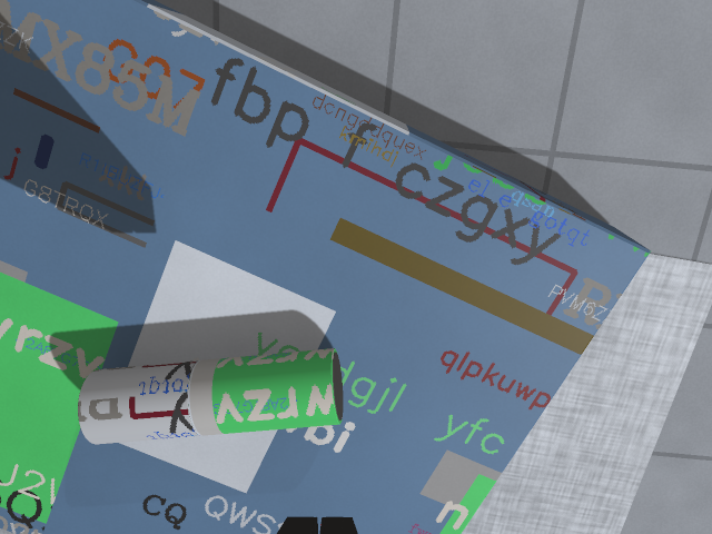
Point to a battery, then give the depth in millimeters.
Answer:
(211, 397), 150 millimeters

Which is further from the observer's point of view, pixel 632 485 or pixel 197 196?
pixel 632 485

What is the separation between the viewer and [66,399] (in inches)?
6.92

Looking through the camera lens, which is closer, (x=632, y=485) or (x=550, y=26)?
(x=550, y=26)

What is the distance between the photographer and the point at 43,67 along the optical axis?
0.144m

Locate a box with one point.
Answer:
(206, 247)

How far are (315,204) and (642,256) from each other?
9.1 cm

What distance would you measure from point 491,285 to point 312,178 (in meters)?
0.058

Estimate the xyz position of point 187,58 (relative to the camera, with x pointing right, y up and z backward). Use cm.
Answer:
(-4.2, 5.2, -14.2)

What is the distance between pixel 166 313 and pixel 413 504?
0.326 feet

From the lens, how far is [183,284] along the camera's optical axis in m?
0.162

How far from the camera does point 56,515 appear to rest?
191 mm

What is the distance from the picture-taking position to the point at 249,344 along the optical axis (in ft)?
0.547

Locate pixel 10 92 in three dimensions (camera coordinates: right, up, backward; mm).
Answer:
(-89, 45, -147)

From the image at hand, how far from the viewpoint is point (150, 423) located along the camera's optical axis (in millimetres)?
152

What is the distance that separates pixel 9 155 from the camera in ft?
0.499

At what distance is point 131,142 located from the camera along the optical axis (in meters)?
0.149

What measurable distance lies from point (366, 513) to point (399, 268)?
0.281 feet
